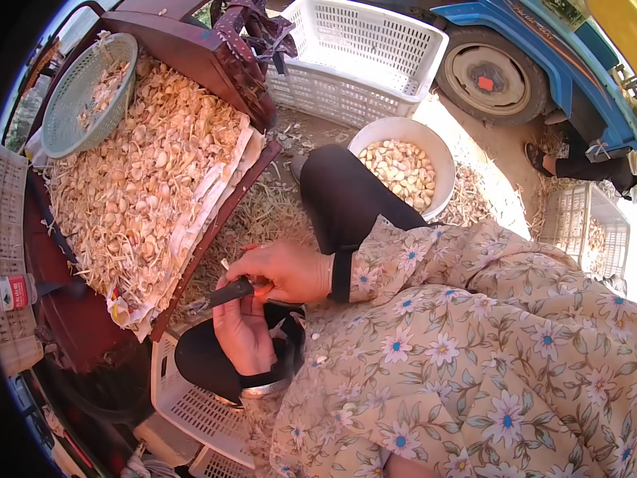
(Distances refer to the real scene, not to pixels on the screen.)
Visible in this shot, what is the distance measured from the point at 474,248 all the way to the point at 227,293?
25.5 cm

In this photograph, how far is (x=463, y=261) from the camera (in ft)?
0.687

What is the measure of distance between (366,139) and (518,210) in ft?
2.373

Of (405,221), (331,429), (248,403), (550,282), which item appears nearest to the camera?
(550,282)

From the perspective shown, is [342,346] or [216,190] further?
[216,190]

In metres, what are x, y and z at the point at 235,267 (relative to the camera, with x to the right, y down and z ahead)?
(-0.095, 0.031, 0.267)

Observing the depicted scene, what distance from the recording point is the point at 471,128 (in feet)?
2.602

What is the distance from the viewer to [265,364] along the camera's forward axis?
280 millimetres

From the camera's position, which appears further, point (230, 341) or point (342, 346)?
point (230, 341)

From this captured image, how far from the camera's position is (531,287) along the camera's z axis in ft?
0.430

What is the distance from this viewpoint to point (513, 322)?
0.105 metres

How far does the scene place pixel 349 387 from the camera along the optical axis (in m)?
0.183

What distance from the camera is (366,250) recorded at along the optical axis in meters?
0.282

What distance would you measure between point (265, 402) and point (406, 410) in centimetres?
21.3

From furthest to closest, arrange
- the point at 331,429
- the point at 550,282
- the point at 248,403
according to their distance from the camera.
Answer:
1. the point at 248,403
2. the point at 331,429
3. the point at 550,282

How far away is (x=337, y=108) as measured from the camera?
0.721m

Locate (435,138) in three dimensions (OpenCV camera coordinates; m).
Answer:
(0.289, -0.261, 0.535)

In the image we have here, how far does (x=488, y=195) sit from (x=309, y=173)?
29.39 inches

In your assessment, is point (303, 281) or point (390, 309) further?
point (303, 281)

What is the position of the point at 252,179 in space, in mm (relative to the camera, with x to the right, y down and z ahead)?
(-120, -107, 424)

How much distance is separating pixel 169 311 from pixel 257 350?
282 mm

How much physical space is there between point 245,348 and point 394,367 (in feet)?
0.613

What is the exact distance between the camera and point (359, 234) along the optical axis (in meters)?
0.355
